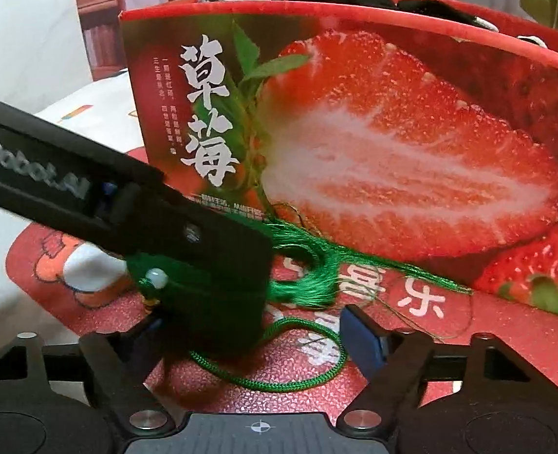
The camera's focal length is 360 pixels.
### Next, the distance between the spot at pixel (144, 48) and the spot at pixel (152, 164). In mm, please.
81 mm.

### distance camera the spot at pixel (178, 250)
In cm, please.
10.8 cm.

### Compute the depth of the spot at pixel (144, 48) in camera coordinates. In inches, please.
6.9 in.

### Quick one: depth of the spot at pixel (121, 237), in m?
0.096 m.

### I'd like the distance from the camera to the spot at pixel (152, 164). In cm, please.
23.1 cm.

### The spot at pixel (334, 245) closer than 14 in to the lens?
Yes.

